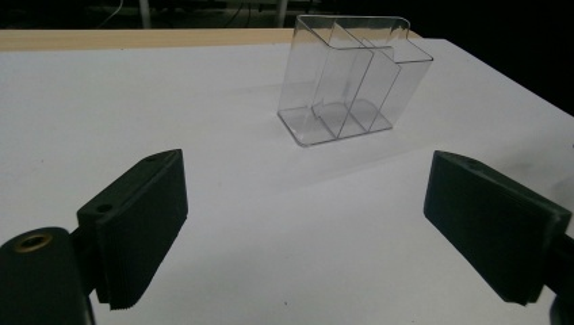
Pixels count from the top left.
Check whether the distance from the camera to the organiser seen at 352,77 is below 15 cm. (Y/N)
N

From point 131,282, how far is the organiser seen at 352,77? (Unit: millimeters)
Looks like 224 mm.

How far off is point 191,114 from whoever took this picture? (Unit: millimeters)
290 mm, roughly.

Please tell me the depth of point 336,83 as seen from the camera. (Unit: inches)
It's 9.6 in away.

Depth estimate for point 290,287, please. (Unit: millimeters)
I'd estimate 190 mm.

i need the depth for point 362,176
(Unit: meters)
That's 0.273 m.

